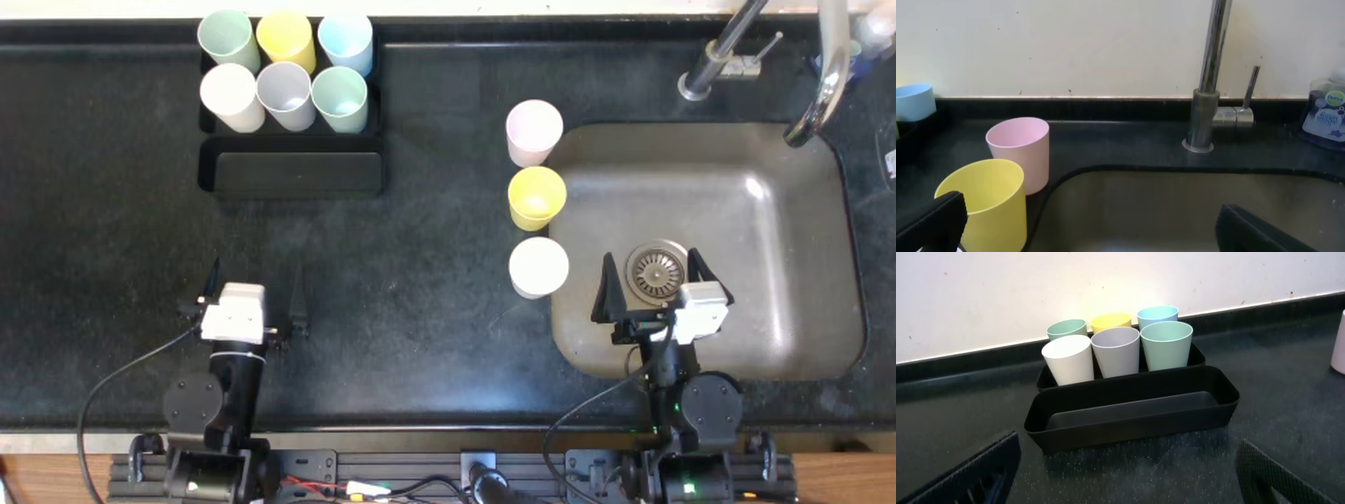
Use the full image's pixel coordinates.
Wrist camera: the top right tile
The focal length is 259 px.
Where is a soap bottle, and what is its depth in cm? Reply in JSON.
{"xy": [1325, 112], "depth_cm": 34.7}
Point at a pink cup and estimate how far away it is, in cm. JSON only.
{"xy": [1018, 151], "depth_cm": 26.7}
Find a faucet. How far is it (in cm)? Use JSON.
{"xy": [1210, 70], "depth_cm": 33.6}
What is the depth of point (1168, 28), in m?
0.406
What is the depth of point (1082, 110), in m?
0.450
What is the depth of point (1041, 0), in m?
0.407
